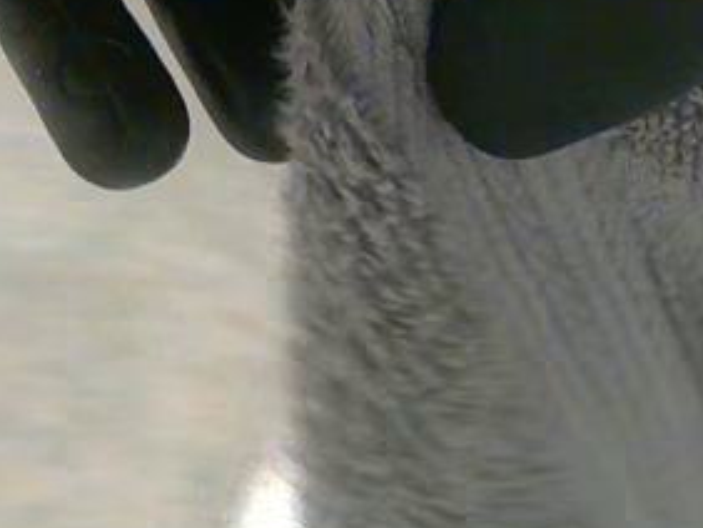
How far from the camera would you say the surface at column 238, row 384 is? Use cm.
68.8 centimeters

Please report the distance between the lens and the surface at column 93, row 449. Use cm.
65.0 centimeters

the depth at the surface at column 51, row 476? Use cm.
63.9 centimeters

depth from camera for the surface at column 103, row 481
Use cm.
65.2 centimeters

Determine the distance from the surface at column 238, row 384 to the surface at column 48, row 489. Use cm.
13.7 centimeters

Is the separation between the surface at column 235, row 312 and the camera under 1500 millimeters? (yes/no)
yes

